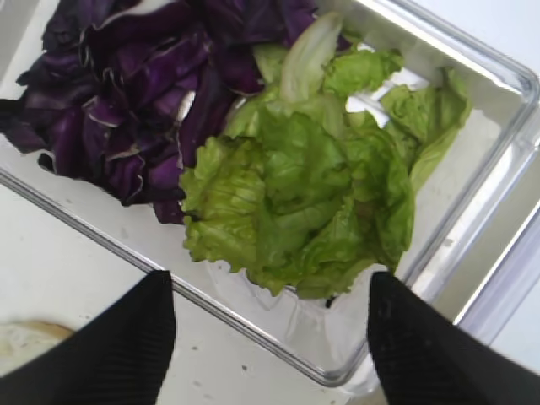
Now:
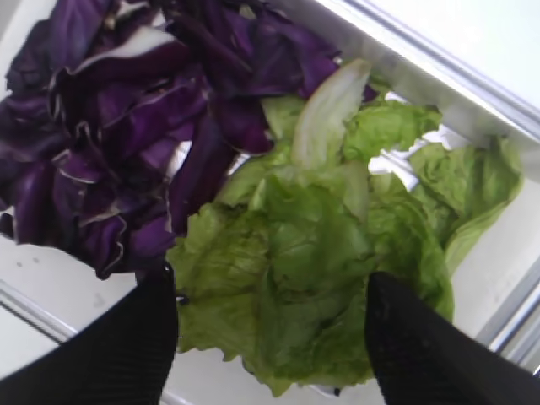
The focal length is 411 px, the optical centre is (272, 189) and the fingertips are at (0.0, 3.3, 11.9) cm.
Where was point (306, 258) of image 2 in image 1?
[294, 177]
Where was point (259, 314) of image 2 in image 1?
[258, 227]
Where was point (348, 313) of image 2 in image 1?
[332, 226]
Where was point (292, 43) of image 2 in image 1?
[276, 0]
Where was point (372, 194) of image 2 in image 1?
[349, 128]
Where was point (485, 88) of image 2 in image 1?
[433, 23]
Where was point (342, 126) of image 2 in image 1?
[321, 70]
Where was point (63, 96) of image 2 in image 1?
[91, 48]
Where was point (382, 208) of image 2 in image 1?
[358, 140]
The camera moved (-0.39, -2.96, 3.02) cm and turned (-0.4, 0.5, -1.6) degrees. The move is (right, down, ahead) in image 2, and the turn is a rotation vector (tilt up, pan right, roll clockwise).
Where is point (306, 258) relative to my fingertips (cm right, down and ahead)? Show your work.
Same point in image 1: (294, 177)
Lens distortion: small
With the camera's turn undone = (294, 177) rotated by (0.4, -0.5, 1.6) degrees = (291, 175)
Parallax in y = 175 − 258 = -83 px
Pixels from centre = 175 − 189 = -14 px
Depth = (focal length × move down − pixels from centre × move ahead) / parallax = (411 × (-2.96) − (-14) × 3.02) / (-83) = (-1216.56 − (-42.28)) / (-83) = -1174.28 / (-83) = 14.1 cm
Right of the camera = (x − centre x) × depth / focal length = (306 − 272) × 14.1 / 411 = 1.2 cm
Down from the camera = (y − centre y) × depth / focal length = (258 − 189) × 14.1 / 411 = 2.4 cm
From the fingertips = (right, down, depth) − fingertips = (1.2, 2.4, 14.1) − (0.0, 3.3, 11.9) = (1.2, -0.9, 2.2) cm
If I closed now, would that point be between the fingertips? no
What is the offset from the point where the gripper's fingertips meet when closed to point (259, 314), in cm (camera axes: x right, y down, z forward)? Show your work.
Same point in image 1: (258, 227)
Lens distortion: small
With the camera's turn undone = (258, 227) rotated by (0.4, -0.5, 1.6) degrees = (253, 224)
Parallax in y = 224 − 314 = -90 px
Pixels from centre = 224 − 189 = 35 px
Depth = (focal length × move down − pixels from centre × move ahead) / parallax = (411 × (-2.96) − 35 × 3.02) / (-90) = (-1216.56 − 105.7) / (-90) = -1322.26 / (-90) = 14.7 cm
Right of the camera = (x − centre x) × depth / focal length = (259 − 272) × 14.7 / 411 = -0.5 cm
Down from the camera = (y − centre y) × depth / focal length = (314 − 189) × 14.7 / 411 = 4.5 cm
From the fingertips = (right, down, depth) − fingertips = (-0.5, 4.5, 14.7) − (0.0, 3.3, 11.9) = (-0.5, 1.2, 2.8) cm
If I closed now, would that point be between the fingertips? no
